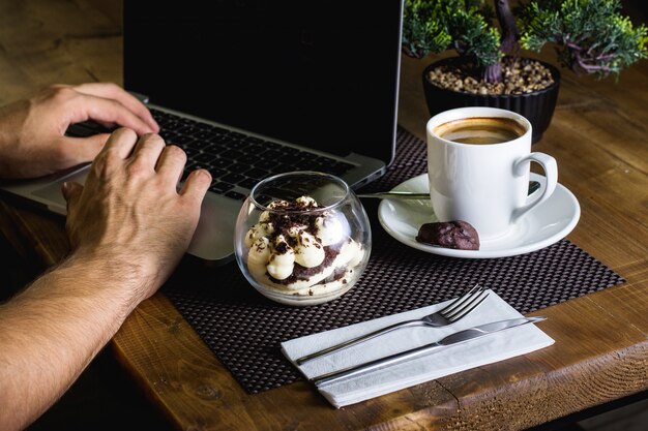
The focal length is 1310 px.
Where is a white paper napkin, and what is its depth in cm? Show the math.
Pixel: (412, 340)
Edges: (300, 369), (540, 330)
Apparent size = sqrt((540 - 300)^2 + (369 - 330)^2) = 243 px
Actual size: about 16.9 cm
Distance from the camera = focal length * actual size / apparent size = 1310 * 16.9 / 243 = 91.1 cm
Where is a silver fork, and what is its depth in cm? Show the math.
Pixel: (430, 319)
Edges: (295, 361), (488, 295)
Apparent size = sqrt((488 - 295)^2 + (361 - 295)^2) = 204 px
Actual size: about 14.8 cm
Distance from the camera = focal length * actual size / apparent size = 1310 * 14.8 / 204 = 95.0 cm
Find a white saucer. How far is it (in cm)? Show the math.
Pixel: (506, 245)
Edges: (378, 218), (575, 224)
Apparent size = sqrt((575 - 378)^2 + (224 - 218)^2) = 197 px
Actual size: about 15.8 cm
Distance from the camera = focal length * actual size / apparent size = 1310 * 15.8 / 197 = 105.1 cm
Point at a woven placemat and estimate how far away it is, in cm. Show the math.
Pixel: (374, 294)
Edges: (190, 321), (600, 263)
Apparent size = sqrt((600 - 190)^2 + (321 - 263)^2) = 414 px
Actual size: about 31.3 cm
Distance from the camera = focal length * actual size / apparent size = 1310 * 31.3 / 414 = 99.0 cm
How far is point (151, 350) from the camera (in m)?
0.93
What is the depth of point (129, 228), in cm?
102.9
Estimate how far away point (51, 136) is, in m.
1.20
